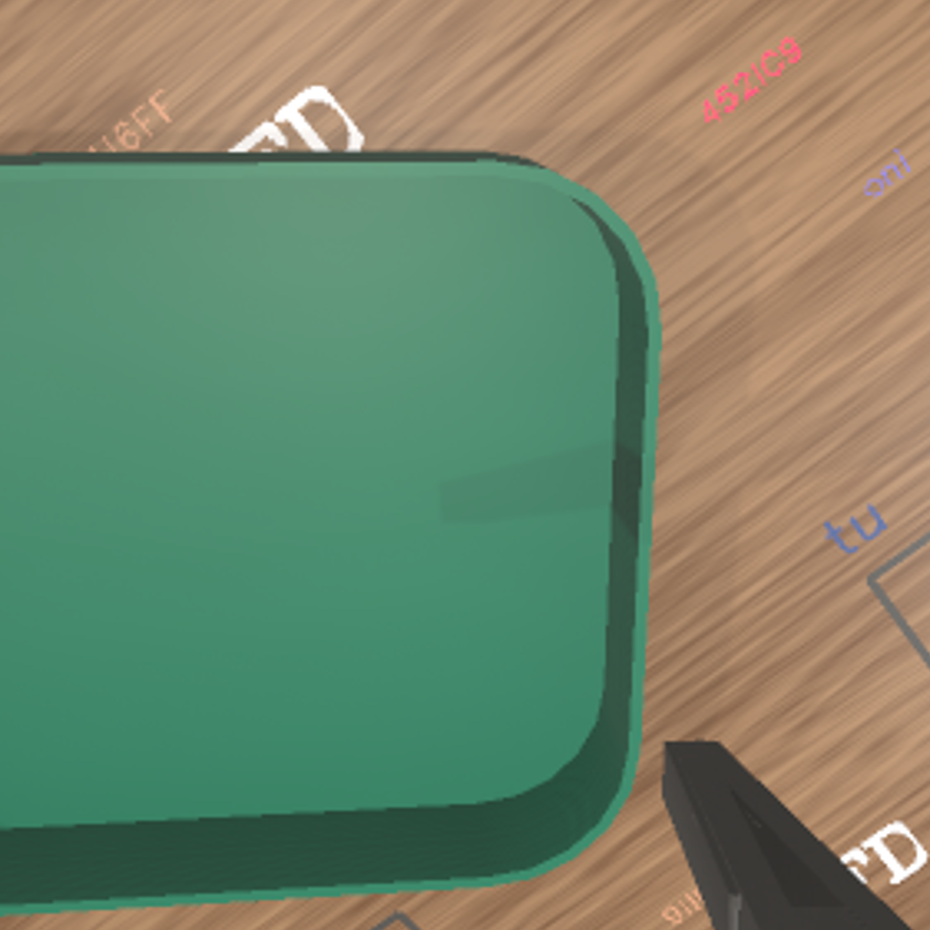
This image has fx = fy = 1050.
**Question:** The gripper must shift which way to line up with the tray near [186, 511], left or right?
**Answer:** left

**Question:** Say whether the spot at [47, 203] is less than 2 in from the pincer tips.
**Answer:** No

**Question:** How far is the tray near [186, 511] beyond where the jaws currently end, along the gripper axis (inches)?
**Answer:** 2.6

